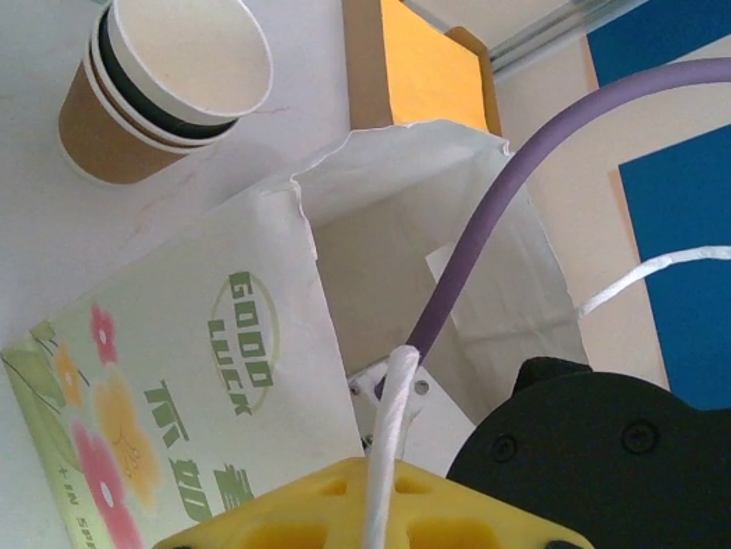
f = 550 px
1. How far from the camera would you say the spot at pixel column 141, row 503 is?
The camera is 8.3 inches from the spot at pixel column 141, row 503.
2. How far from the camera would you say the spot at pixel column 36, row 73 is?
The camera is 13.7 inches from the spot at pixel column 36, row 73.
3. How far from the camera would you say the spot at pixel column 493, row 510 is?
The camera is 2.8 inches from the spot at pixel column 493, row 510.
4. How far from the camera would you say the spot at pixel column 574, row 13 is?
The camera is 31.5 inches from the spot at pixel column 574, row 13.
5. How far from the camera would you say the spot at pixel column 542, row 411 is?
The camera is 4.4 inches from the spot at pixel column 542, row 411.
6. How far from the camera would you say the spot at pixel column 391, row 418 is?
The camera is 3.0 inches from the spot at pixel column 391, row 418.
